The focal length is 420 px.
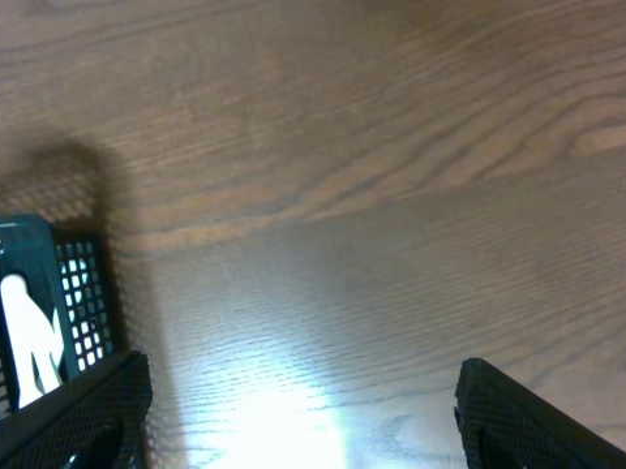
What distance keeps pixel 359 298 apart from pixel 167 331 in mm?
173

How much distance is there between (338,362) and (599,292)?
0.219 m

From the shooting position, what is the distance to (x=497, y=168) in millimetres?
347

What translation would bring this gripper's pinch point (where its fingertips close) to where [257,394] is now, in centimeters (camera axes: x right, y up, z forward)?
(-4.6, -10.6, 27.6)

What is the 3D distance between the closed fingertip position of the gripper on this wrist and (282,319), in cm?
27.5

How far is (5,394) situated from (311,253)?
301 millimetres

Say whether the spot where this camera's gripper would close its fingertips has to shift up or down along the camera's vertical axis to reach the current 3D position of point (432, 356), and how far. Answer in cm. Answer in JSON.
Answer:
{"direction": "down", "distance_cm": 6.8}

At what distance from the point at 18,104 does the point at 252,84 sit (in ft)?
0.717

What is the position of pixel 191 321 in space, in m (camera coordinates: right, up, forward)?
(-0.108, -0.077, 0.372)

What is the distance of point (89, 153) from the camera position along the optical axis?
1.223 ft

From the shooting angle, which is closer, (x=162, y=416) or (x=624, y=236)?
(x=624, y=236)

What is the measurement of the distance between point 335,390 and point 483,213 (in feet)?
0.636

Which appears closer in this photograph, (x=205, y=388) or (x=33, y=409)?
(x=33, y=409)

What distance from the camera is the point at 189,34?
361 mm

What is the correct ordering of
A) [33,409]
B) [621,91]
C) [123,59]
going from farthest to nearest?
[123,59], [621,91], [33,409]

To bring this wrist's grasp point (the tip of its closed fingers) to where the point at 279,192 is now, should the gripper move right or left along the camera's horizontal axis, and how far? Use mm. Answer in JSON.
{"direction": "left", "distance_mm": 25}

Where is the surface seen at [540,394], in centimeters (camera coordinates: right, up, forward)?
(18.7, -13.2, 35.2)

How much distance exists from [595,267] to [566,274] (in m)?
0.023

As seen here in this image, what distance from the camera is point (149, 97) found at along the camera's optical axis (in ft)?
1.202

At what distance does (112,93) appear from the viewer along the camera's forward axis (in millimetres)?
369

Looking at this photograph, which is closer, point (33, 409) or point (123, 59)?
point (33, 409)

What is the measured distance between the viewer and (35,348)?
36.5 cm

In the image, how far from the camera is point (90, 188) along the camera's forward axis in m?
0.374

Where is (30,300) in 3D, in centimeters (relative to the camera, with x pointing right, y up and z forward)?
(-25.1, -5.9, 36.5)

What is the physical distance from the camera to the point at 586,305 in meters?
0.346

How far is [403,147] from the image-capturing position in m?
0.352

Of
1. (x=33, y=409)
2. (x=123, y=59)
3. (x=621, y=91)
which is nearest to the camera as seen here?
(x=33, y=409)
